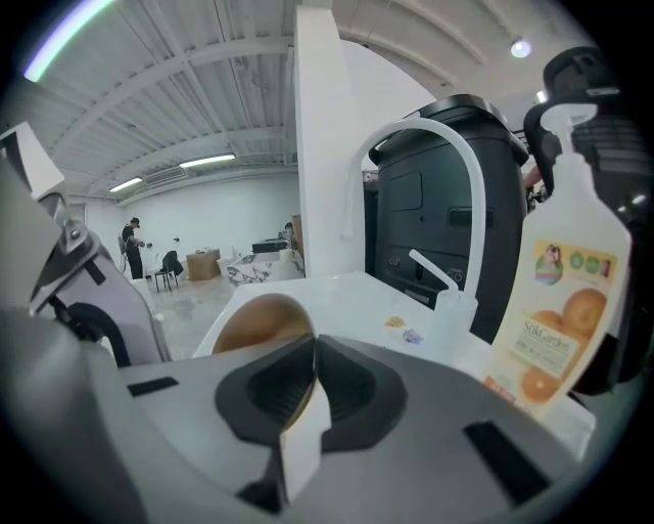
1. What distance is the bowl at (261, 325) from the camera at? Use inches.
6 inches
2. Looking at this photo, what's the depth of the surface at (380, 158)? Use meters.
0.55 meters
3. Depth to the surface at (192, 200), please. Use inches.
124 inches
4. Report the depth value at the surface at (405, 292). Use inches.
20 inches
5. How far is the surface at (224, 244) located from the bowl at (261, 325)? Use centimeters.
410 centimeters
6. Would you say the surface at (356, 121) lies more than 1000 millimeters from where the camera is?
No
